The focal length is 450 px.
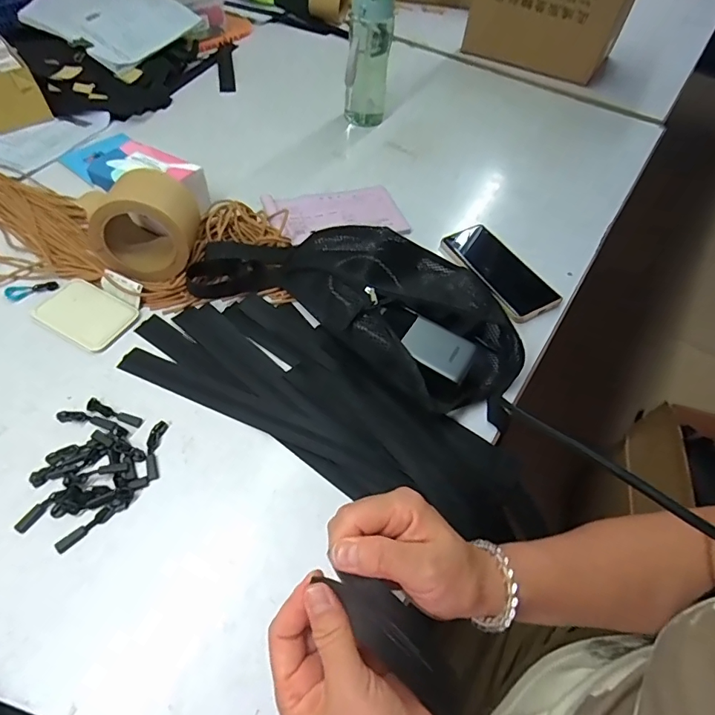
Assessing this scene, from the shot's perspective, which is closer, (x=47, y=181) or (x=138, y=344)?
(x=138, y=344)

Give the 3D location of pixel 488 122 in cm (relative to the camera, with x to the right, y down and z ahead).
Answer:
(33.1, -59.3, 113.2)

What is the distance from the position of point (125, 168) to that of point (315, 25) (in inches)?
29.59

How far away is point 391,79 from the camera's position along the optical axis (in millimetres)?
1179

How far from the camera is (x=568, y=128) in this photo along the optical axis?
3.418ft

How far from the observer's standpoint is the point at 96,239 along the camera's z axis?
1.591 feet

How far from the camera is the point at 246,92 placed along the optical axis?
2.759 ft

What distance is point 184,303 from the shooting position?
52.8cm

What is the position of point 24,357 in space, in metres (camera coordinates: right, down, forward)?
(-0.348, 0.000, 0.467)

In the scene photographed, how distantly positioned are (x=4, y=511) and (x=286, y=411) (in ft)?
0.826

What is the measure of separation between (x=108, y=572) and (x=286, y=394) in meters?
0.212

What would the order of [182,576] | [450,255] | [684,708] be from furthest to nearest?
[450,255] > [182,576] > [684,708]

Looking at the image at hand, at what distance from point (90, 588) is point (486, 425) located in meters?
0.378

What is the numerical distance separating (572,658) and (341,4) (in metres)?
1.221

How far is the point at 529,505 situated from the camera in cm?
43.9

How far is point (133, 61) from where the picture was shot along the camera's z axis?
0.774 meters

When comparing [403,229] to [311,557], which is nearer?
[311,557]

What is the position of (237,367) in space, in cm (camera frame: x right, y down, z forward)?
(-12.8, 1.1, 48.0)

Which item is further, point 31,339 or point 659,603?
point 31,339

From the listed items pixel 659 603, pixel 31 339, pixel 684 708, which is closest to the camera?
pixel 684 708

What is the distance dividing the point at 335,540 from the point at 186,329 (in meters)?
0.323

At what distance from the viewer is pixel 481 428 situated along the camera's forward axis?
1.530 feet

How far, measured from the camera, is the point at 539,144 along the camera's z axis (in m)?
1.127
